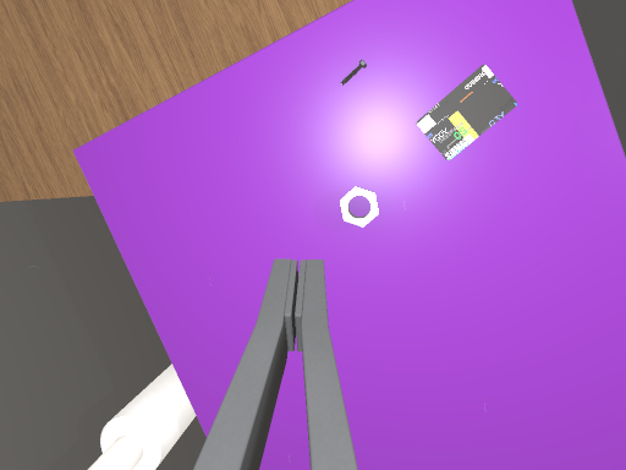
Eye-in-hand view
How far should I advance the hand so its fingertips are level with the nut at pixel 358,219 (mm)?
Approx. 223 mm.
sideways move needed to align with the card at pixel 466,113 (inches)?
6 in to the right.
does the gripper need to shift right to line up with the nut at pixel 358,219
Yes.
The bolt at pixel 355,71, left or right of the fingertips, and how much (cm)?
3 cm to the right.
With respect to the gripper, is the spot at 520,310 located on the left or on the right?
Right.
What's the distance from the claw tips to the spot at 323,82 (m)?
Approx. 0.32 m.
